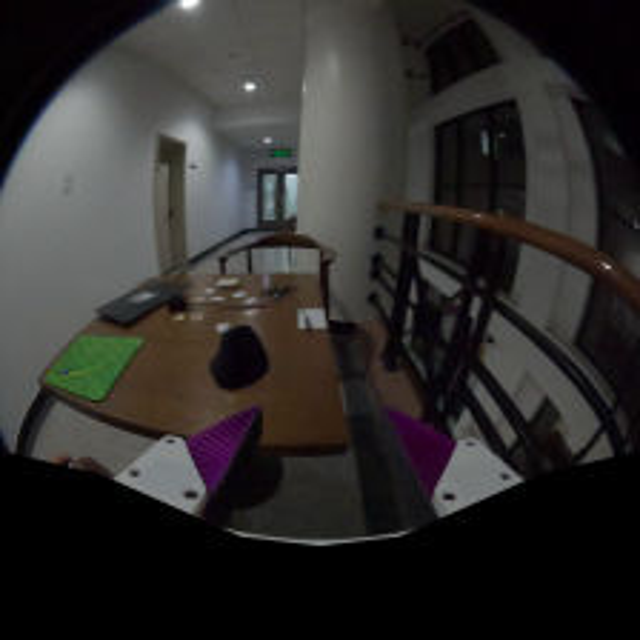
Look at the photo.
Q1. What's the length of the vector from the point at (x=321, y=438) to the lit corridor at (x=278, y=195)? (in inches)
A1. 309.1 in.

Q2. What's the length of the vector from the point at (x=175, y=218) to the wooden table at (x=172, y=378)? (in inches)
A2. 175.9 in.

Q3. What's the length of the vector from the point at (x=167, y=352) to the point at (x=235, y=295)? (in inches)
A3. 12.4 in.

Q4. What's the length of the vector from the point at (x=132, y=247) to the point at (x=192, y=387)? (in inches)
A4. 130.9 in.

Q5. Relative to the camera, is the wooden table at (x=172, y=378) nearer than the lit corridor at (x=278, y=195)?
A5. Yes.

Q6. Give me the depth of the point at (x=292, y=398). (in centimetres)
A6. 35.2 cm.

